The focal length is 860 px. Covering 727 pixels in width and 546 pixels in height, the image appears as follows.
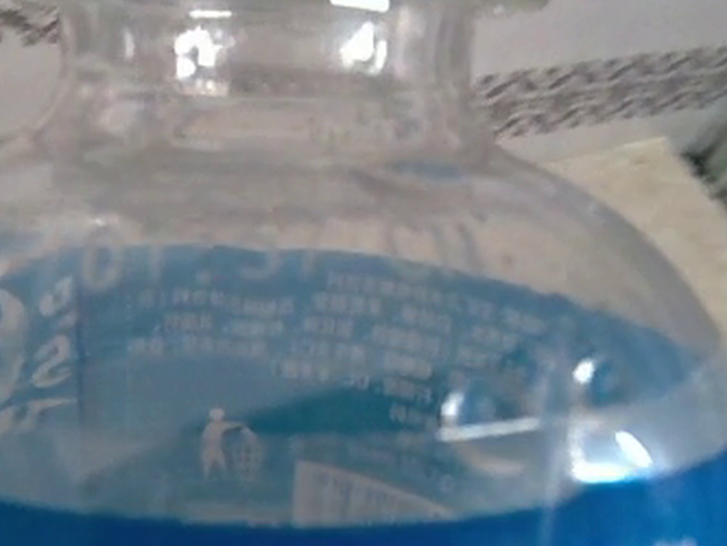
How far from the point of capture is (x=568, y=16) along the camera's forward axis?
65.5cm

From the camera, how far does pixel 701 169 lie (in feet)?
2.905

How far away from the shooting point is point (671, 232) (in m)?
0.776

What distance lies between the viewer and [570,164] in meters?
0.799
